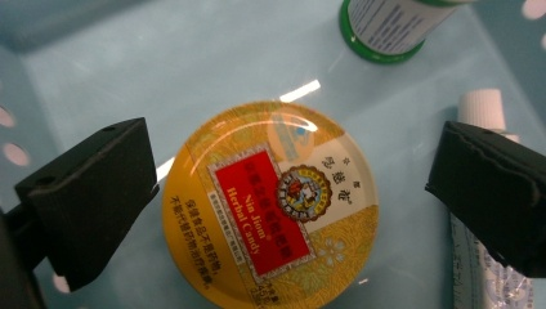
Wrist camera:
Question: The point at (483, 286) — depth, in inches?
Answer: 3.8

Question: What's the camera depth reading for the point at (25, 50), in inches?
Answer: 4.6

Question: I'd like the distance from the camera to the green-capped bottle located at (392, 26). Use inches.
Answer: 4.0

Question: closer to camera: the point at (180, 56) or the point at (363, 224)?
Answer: point at (363, 224)

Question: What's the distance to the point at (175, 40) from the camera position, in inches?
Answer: 4.7

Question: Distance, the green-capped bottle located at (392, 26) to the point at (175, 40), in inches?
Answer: 3.4

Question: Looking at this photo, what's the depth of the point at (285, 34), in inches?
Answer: 4.8

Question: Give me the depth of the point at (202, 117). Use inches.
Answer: 4.6

